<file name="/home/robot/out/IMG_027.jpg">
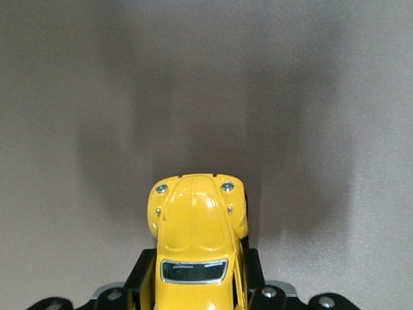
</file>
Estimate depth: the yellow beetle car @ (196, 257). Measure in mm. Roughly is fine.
135 mm

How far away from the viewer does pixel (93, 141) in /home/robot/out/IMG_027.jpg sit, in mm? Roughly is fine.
174 mm

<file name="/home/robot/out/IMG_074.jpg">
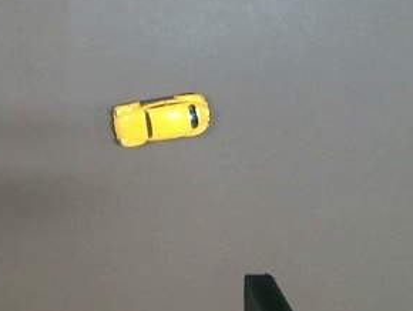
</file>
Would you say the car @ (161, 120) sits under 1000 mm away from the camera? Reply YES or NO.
YES

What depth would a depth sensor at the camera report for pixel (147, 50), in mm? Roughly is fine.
615 mm

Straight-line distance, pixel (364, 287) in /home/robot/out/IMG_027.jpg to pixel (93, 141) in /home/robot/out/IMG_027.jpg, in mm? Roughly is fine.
156 mm

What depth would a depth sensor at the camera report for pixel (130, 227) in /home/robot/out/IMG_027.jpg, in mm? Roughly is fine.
176 mm

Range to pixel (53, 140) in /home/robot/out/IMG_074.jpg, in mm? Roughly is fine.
619 mm

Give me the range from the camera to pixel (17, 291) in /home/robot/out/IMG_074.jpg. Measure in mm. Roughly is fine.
643 mm

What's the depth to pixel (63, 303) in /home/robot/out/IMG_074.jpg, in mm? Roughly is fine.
654 mm

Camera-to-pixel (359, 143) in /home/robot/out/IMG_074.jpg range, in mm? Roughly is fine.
670 mm

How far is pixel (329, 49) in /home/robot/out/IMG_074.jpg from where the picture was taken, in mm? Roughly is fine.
645 mm

